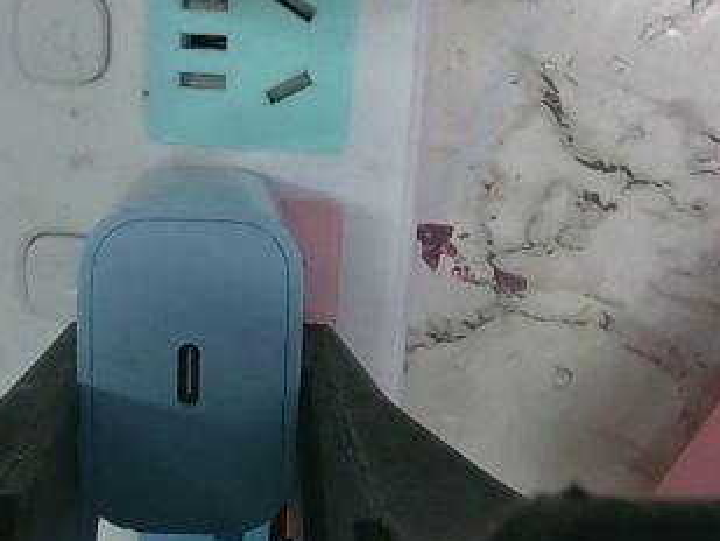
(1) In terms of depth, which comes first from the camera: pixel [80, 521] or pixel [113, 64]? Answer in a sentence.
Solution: Between pixel [113, 64] and pixel [80, 521], the nearer to the camera turns out to be pixel [80, 521].
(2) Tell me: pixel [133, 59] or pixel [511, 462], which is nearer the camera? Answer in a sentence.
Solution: Comparing pixel [133, 59] with pixel [511, 462], the nearer to the camera is pixel [133, 59].
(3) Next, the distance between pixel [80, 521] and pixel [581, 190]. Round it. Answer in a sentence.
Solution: Taking depth into account, pixel [80, 521] and pixel [581, 190] are 0.11 meters apart.
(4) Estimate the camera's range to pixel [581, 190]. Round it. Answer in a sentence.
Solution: From where the picture was taken, pixel [581, 190] is about 0.18 meters away.
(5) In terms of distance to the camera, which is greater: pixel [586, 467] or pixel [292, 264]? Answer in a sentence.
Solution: Depth comparison of pixel [586, 467] and pixel [292, 264]: the farther is pixel [586, 467].
